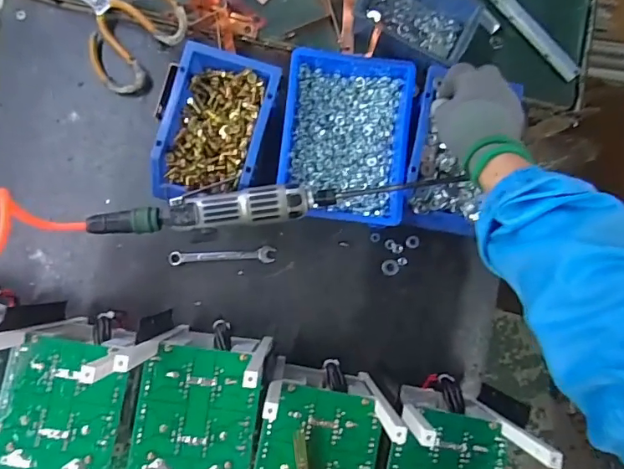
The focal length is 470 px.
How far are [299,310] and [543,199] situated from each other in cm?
31.8

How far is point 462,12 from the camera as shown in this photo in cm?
60.0

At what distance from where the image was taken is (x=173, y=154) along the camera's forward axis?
53.7 cm

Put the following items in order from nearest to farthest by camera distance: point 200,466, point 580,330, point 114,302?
point 580,330, point 200,466, point 114,302

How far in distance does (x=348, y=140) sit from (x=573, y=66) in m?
0.306

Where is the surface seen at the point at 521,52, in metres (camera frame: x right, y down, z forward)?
(0.276, -0.240, 0.623)

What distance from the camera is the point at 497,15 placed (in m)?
0.623

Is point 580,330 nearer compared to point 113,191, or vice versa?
point 580,330

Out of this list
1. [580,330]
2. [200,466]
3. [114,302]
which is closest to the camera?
[580,330]

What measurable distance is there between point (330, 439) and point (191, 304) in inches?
9.58

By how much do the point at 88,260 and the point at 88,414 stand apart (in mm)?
206

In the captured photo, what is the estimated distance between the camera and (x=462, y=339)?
0.589 meters

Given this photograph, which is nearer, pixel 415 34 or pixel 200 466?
pixel 200 466

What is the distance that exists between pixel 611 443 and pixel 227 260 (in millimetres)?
426

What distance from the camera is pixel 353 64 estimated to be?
579mm

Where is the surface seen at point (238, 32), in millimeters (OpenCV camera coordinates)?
(-94, -258, 604)

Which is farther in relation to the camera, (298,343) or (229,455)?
(298,343)

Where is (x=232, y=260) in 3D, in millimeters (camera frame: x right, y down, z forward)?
(-100, 32, 589)

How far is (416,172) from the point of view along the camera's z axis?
0.534 metres

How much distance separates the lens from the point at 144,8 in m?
0.602

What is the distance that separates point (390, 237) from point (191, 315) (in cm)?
26.7

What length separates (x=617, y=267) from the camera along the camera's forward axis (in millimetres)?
309

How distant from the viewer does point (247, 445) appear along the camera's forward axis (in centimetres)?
44.2
